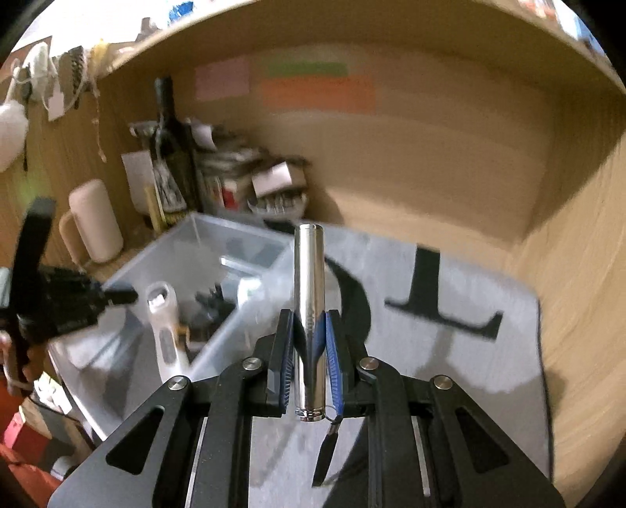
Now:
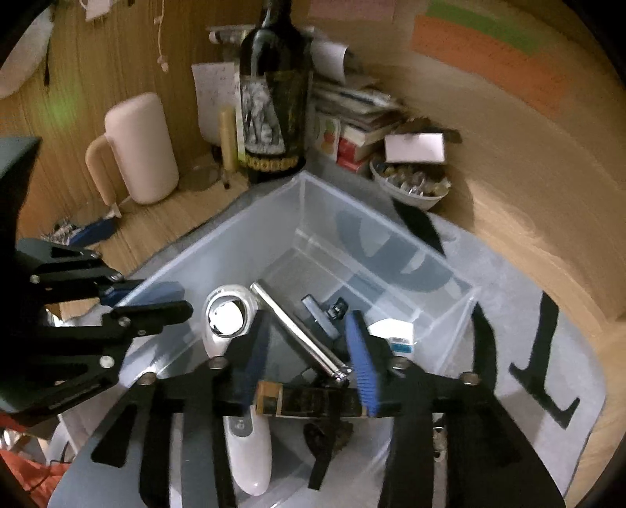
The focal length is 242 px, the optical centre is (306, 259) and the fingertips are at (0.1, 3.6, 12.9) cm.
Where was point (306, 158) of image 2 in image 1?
[204, 209]
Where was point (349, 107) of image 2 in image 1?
[221, 167]
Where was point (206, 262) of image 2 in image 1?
[143, 274]
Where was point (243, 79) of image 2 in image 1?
[153, 163]
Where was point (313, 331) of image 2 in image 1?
[210, 304]
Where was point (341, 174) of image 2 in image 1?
[228, 214]
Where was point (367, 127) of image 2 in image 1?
[236, 176]
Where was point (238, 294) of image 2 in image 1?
[163, 285]
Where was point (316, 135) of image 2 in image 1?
[208, 191]
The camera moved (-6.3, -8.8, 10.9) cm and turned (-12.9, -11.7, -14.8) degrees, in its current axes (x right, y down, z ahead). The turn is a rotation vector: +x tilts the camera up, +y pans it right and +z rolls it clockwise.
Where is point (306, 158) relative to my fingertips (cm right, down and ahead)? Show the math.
Match in image 1: (204, 209)
Lens distortion: too large to triangulate
Depth ≈ 28.1 cm
Right of the camera ≈ 0.0 cm
Down from the camera ≈ -12.6 cm
From the fingertips = (right, down, depth) − fingertips = (0.0, -12.6, 28.1) − (0.1, 3.6, 12.9) = (-0.1, -16.2, 15.2) cm
Between the fingers? no
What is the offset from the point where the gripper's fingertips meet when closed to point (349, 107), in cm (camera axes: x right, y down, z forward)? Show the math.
Match in image 1: (221, 167)
Lens distortion: too large to triangulate
Depth ≈ 21.6 cm
Right of the camera ≈ 4.5 cm
Down from the camera ≈ -16.0 cm
From the fingertips = (right, down, depth) − fingertips = (4.5, -16.0, 21.6) − (0.1, 3.6, 12.9) = (4.4, -19.6, 8.7) cm
Between the fingers? no
